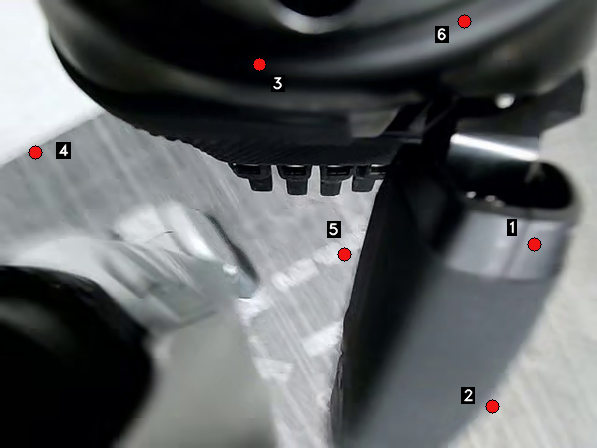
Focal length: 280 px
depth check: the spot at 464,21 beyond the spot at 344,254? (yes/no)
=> No.
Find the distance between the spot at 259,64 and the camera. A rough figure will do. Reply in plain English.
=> It's roughly 4 cm from the lens.
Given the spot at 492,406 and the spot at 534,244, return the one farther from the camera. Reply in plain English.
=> Probably the spot at 492,406.
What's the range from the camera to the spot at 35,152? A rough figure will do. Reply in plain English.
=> Roughly 53 cm from the viewpoint.
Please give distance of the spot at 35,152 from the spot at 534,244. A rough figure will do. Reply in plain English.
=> Somewhere around 77 cm.
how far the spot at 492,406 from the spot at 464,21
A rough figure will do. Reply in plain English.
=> It's about 83 cm.
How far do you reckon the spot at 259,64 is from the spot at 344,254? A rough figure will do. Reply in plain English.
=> 56 cm
